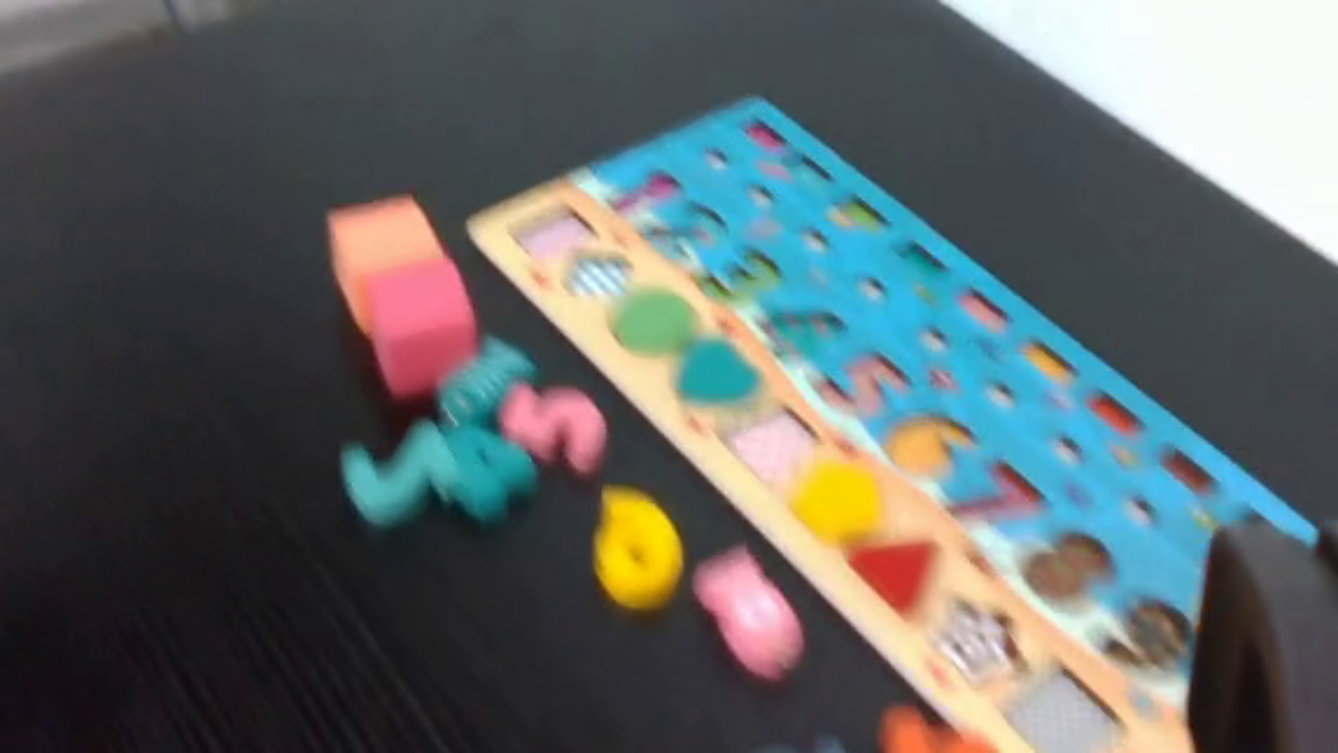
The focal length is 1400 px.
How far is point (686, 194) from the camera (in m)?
0.636
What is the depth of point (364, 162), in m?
0.630
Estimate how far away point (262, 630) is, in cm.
46.7
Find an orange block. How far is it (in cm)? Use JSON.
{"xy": [385, 234], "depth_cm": 53.9}
